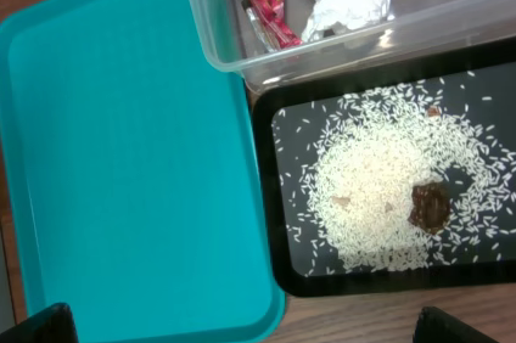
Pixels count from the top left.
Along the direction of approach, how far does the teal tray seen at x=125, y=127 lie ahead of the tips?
~35.1 cm
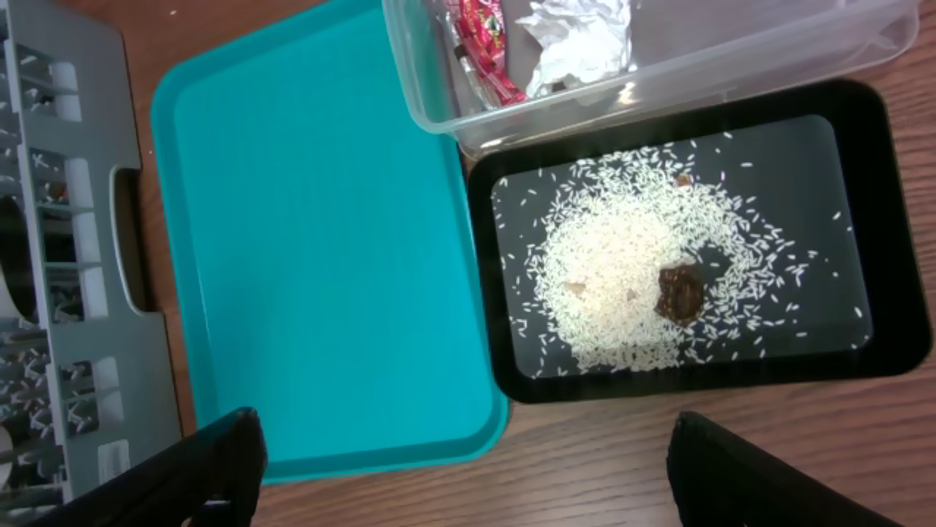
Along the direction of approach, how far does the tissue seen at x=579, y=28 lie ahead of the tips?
~29.3 cm
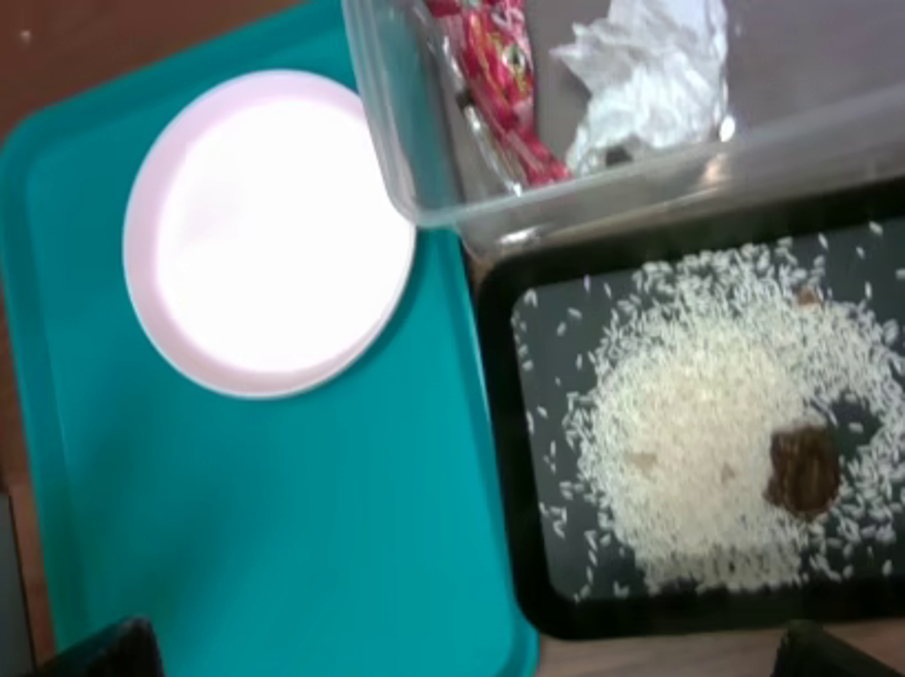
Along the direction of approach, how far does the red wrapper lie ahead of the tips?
~34.0 cm
